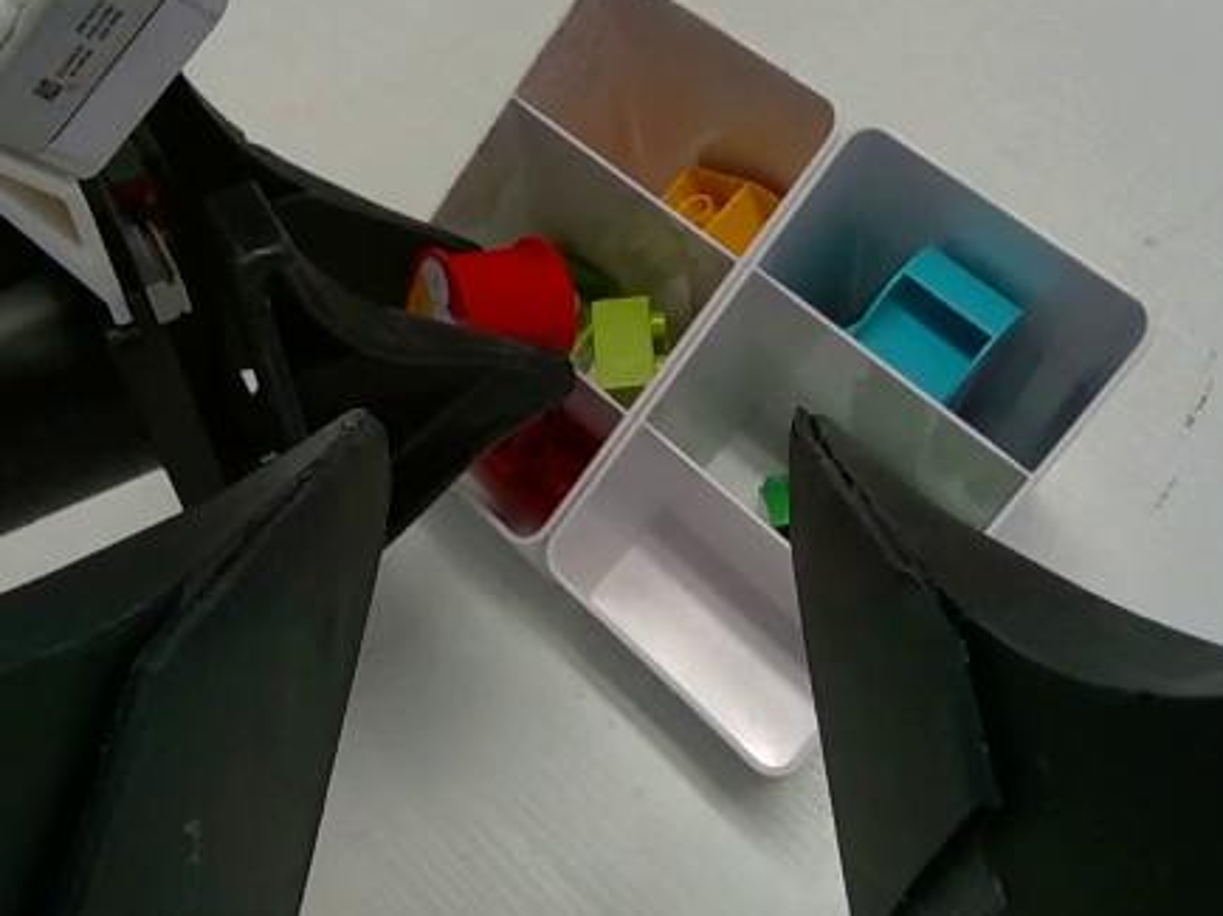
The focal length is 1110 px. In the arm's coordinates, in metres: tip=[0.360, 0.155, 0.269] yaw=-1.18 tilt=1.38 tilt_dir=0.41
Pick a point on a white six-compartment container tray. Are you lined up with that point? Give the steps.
White six-compartment container tray: pixel (635, 97)
Going straight down, the gripper lands at: (678, 720)
Offset right in the image ≈ -0.008 m
Offset up in the image ≈ 0.197 m
Image right, in the arm's axes = (cos(yaw), sin(yaw)) = (cos(-1.18), sin(-1.18)) = (0.381, -0.925)
Image up, in the arm's axes = (-sin(yaw), cos(yaw)) = (0.925, 0.381)
Move = offset right × image right + offset up × image up = -0.008 × (0.381, -0.925) + 0.197 × (0.925, 0.381) = (0.179, 0.082) m
Goal = tip + move = (0.360, 0.155) + (0.179, 0.082) = (0.539, 0.237) m
Distance to move = √(0.179² + 0.082²) = 0.197 m
Lined up (within 0.02 m)? 0.197 ≥ 0.02, so no
